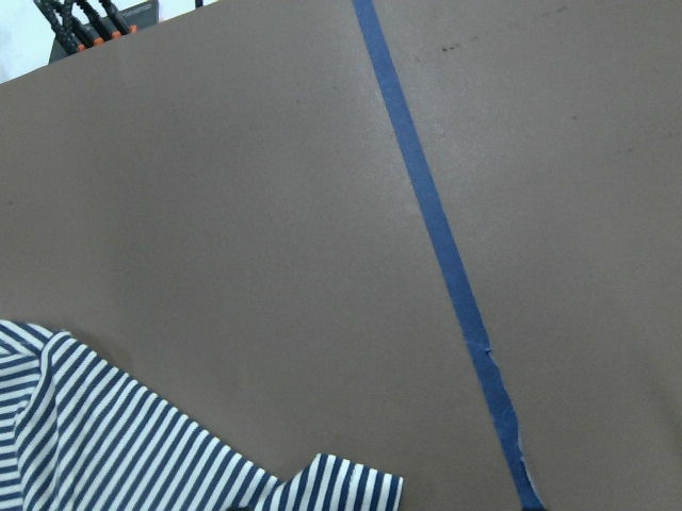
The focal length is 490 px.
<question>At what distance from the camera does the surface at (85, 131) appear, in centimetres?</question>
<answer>27.2 centimetres from the camera.</answer>
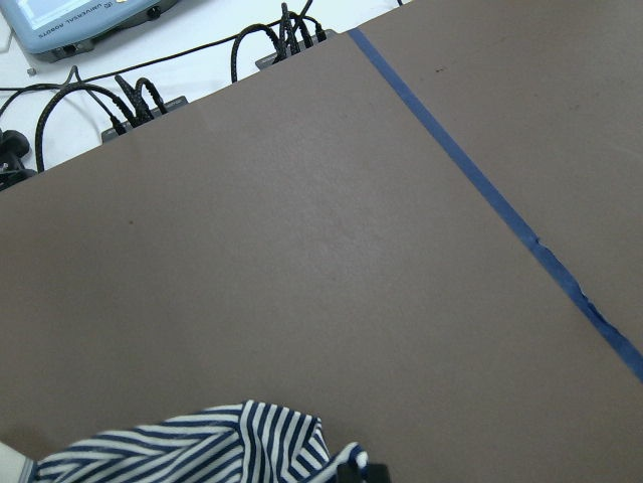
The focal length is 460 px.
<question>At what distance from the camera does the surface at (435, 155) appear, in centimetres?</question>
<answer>31.6 centimetres from the camera.</answer>
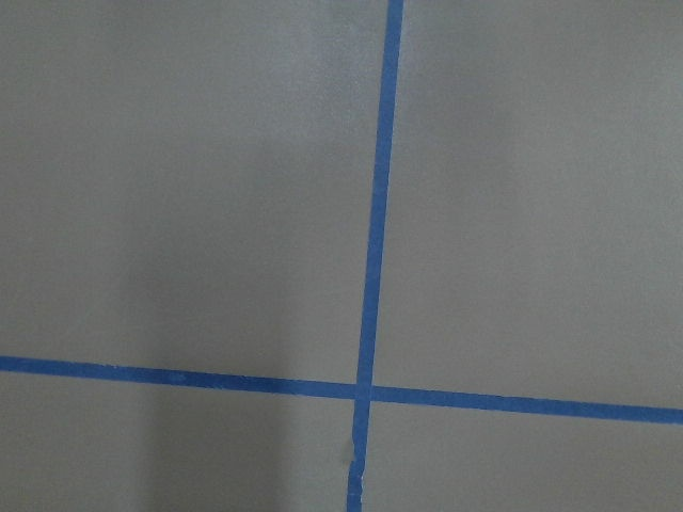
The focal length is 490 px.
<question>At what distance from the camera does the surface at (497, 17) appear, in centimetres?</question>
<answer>32.6 centimetres from the camera.</answer>
